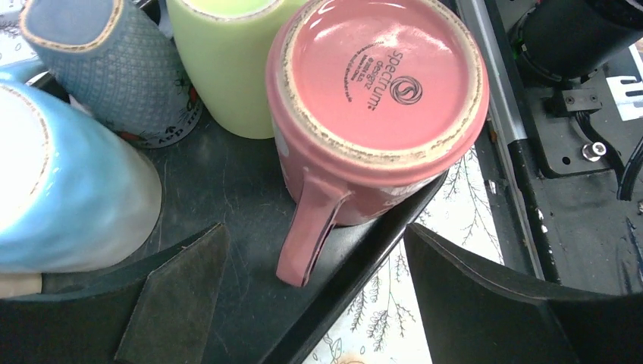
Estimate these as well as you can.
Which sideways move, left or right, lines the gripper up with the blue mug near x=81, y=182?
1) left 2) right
1)
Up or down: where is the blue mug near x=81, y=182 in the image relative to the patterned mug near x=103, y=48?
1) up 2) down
2)
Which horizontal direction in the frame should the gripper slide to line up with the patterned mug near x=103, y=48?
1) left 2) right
1)
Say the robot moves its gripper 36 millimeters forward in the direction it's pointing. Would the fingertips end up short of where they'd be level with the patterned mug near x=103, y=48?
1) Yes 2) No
1)
